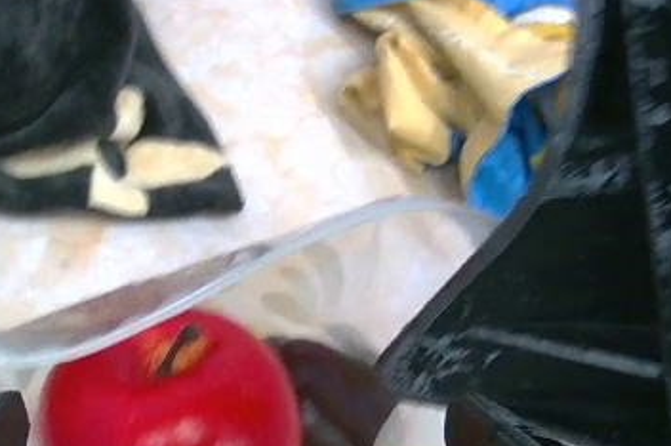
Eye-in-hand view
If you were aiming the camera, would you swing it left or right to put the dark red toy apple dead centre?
left

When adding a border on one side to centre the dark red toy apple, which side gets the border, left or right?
left

